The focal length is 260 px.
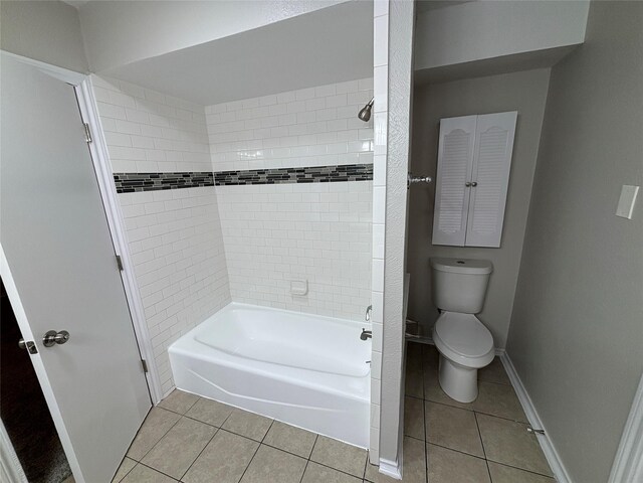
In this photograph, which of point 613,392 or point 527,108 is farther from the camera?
point 527,108

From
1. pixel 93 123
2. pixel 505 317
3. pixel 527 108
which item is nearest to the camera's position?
pixel 93 123

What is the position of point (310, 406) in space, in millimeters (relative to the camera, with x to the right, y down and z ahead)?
(-62, 963, 1542)

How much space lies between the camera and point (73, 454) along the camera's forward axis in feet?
3.94

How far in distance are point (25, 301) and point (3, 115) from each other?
2.42ft

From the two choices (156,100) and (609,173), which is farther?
(156,100)

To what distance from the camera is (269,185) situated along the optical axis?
212cm

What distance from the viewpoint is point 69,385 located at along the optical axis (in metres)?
1.20

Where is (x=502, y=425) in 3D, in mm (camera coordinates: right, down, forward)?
(1094, 1106, 1586)

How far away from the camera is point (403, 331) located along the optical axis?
1.19 m

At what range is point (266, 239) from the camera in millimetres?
2258

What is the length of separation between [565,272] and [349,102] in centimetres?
158

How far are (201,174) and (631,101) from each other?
7.93 ft

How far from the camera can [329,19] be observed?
1066 millimetres

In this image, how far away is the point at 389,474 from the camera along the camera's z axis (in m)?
1.34

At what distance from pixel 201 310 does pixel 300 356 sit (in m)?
0.91

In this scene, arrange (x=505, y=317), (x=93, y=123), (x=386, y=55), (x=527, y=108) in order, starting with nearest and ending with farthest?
(x=386, y=55) < (x=93, y=123) < (x=527, y=108) < (x=505, y=317)

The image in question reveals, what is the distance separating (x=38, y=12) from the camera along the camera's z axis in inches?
46.6

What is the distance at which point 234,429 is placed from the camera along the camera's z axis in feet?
5.37

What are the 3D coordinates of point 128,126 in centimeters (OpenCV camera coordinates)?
(-117, -69, 158)

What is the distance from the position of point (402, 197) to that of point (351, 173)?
0.96m

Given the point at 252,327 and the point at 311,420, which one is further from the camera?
the point at 252,327

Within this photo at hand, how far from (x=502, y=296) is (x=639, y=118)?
1428 mm
